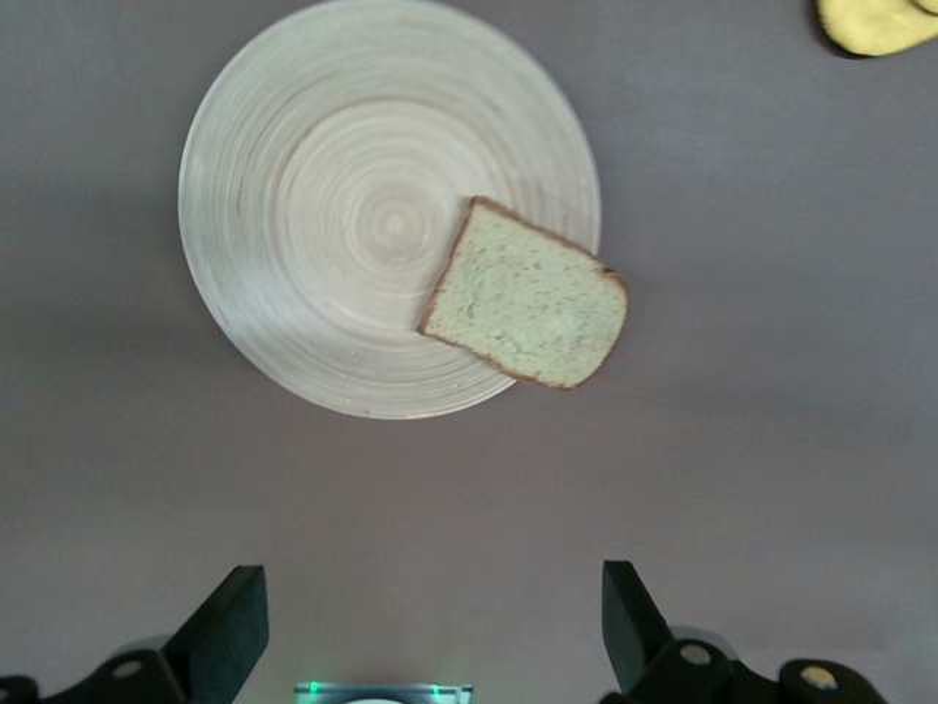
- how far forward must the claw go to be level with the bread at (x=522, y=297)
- 27.6cm more.
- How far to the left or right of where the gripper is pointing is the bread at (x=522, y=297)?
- It's 4.7cm right.
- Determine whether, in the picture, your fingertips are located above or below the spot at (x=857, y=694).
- The fingertips appear above the spot at (x=857, y=694) in the picture.
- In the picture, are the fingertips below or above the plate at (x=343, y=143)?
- The fingertips appear below the plate at (x=343, y=143) in the picture.
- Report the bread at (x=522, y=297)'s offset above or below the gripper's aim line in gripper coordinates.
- The gripper should go 8.5cm up.
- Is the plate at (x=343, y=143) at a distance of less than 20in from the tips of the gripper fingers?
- yep
